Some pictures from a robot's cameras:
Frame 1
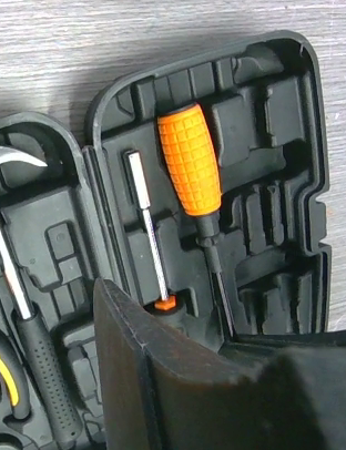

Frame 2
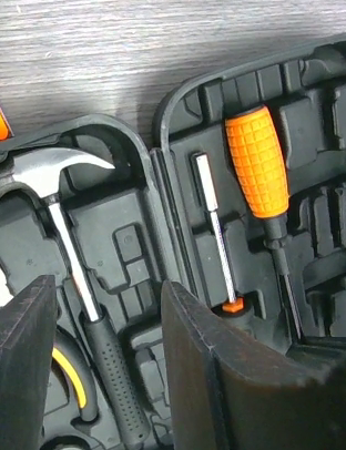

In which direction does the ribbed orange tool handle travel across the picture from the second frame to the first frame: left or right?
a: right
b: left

b: left

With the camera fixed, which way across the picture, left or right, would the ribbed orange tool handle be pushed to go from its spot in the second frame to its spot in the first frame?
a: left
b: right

a: left

